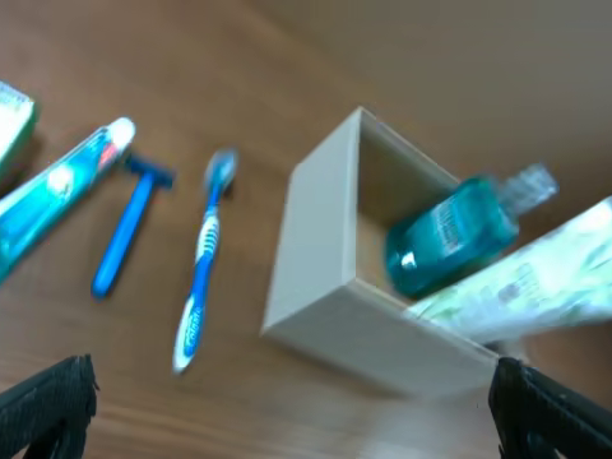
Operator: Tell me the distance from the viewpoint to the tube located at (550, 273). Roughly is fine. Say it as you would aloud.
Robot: two hundred ninety-seven millimetres
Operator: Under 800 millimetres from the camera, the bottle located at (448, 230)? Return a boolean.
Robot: true
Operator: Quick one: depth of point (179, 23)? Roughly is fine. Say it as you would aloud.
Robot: four hundred forty-one millimetres
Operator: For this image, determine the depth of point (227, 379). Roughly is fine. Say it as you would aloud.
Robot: two hundred eighty-three millimetres
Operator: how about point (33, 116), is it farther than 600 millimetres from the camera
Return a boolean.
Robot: false
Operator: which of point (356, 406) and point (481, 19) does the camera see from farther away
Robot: point (481, 19)
